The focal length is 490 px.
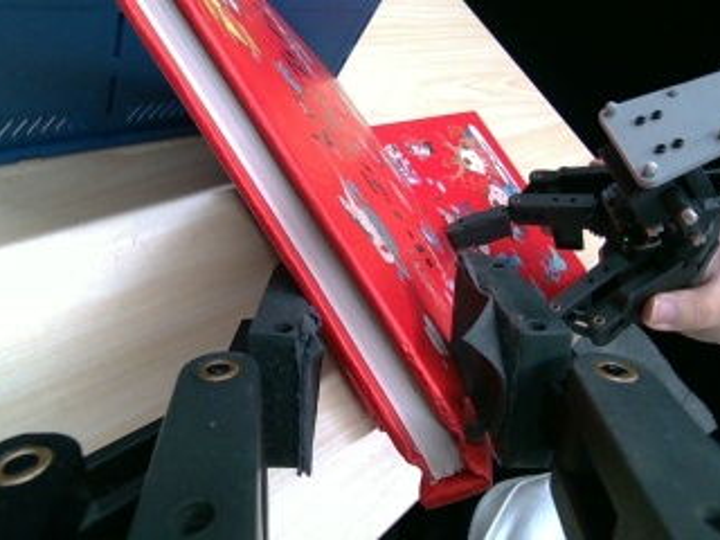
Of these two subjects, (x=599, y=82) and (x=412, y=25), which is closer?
(x=412, y=25)

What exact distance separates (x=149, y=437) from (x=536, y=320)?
0.203 feet

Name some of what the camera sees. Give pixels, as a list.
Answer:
- book (322,226)

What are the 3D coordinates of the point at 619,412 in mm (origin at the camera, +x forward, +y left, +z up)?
(63, -33, -18)

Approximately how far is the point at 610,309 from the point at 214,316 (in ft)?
0.665

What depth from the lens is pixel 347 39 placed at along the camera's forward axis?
32.3 centimetres

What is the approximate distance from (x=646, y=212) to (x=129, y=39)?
0.857 feet

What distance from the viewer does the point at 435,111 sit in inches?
17.90

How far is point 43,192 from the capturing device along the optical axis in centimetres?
23.7

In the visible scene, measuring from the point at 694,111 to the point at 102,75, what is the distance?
10.81 inches

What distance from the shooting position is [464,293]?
10.6 centimetres

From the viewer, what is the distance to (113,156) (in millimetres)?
266

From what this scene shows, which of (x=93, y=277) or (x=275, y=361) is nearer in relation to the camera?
(x=275, y=361)

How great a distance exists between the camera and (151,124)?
0.925 ft

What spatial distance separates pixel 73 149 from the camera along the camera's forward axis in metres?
0.252

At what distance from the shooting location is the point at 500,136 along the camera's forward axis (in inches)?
19.35

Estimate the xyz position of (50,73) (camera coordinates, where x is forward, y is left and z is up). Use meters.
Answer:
(0.212, 0.138, 0.088)

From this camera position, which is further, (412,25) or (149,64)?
(412,25)
